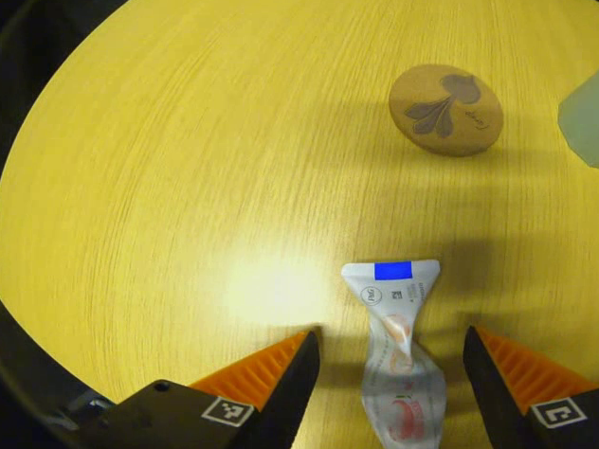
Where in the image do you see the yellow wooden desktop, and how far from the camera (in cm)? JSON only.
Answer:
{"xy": [188, 151], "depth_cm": 19.4}

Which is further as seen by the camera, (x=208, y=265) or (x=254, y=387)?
(x=208, y=265)

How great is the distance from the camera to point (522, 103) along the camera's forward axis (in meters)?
0.167

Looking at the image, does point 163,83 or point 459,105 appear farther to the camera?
point 163,83

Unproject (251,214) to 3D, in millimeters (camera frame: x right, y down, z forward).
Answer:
(-29, -6, 179)

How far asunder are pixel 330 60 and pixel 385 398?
0.246 metres

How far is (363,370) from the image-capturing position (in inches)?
5.98

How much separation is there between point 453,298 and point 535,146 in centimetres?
13.8

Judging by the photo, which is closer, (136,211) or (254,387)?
(254,387)

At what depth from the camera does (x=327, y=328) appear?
160 millimetres

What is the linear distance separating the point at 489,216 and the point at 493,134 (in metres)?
0.066

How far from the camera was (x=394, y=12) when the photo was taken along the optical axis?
7.87 inches

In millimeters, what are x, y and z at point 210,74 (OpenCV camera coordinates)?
(-79, -128, 206)

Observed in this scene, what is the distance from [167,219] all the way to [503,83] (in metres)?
0.269

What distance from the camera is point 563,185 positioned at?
150 mm

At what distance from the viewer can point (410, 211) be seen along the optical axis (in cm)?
16.5

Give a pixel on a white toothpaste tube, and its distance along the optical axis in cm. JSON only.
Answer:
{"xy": [396, 359], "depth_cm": 13.0}

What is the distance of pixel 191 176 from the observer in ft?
0.623

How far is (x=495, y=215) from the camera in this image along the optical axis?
156 mm
